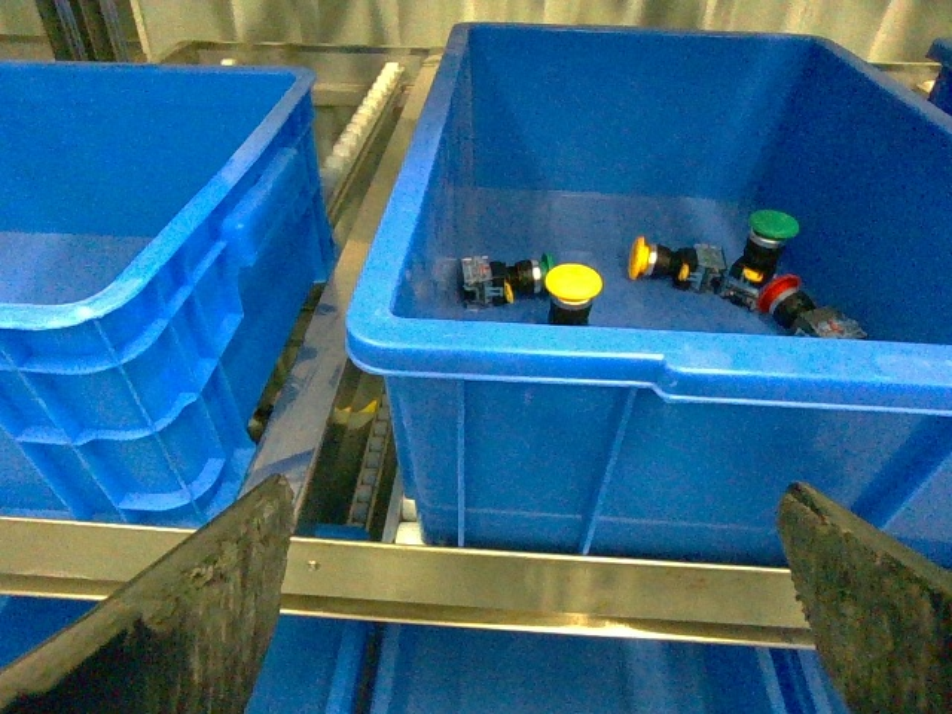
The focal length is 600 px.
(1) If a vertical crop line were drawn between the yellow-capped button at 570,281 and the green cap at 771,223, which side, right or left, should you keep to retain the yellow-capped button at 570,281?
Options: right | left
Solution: left
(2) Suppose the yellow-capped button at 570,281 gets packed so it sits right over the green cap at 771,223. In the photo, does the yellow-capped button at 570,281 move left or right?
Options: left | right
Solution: right
